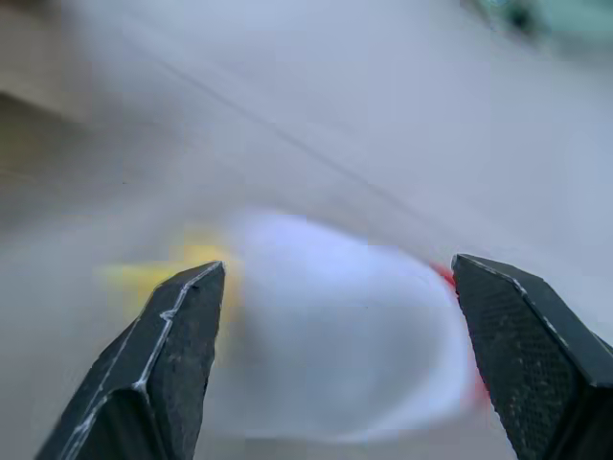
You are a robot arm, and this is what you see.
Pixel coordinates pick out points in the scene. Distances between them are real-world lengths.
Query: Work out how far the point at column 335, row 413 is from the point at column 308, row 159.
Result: From the point at column 335, row 413 to the point at column 308, row 159 it is 12.0 centimeters.
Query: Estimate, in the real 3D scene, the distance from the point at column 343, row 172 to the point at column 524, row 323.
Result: The vector from the point at column 343, row 172 to the point at column 524, row 323 has a length of 12.9 centimeters.
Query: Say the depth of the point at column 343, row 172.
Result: The z-distance from the camera to the point at column 343, row 172 is 18.7 centimeters.
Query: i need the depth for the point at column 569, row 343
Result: The point at column 569, row 343 lies at roughly 6.0 centimeters from the camera.
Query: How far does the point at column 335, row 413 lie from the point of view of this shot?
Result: The distance from the camera to the point at column 335, row 413 is 10.6 centimeters.
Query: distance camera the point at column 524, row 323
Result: From the lens, the point at column 524, row 323 is about 6.9 centimeters away.
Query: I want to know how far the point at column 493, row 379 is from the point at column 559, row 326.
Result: The segment joining the point at column 493, row 379 and the point at column 559, row 326 has a length of 2.2 centimeters.
